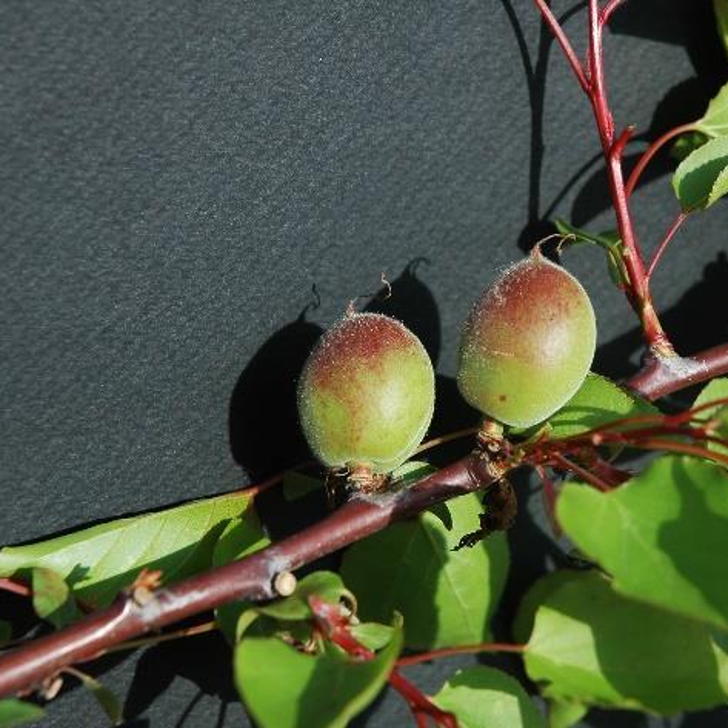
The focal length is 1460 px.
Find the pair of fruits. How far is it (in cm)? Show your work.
Position in the image: (491, 376)
Endpoints: (300, 422), (593, 314)
Apparent size = √((593 - 300)² + (422 - 314)²) = 312 px
True size ≈ 5.2 cm
Distance = focal length · true size / apparent size = 1460 · 5.2 / 312 = 24.3 cm
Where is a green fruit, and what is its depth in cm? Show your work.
Position in the image: (527, 343)
Endpoints: (499, 420), (556, 265)
Apparent size = √((556 - 499)² + (420 - 265)²) = 165 px
True size ≈ 2.8 cm
Distance = focal length · true size / apparent size = 1460 · 2.8 / 165 = 24.8 cm
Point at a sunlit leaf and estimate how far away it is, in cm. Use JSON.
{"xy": [128, 548], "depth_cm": 25.3}
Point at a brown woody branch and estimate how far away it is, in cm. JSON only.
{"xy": [414, 497], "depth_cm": 24.8}
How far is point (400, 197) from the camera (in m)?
0.289
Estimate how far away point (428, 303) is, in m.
0.295
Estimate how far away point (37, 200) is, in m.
0.256
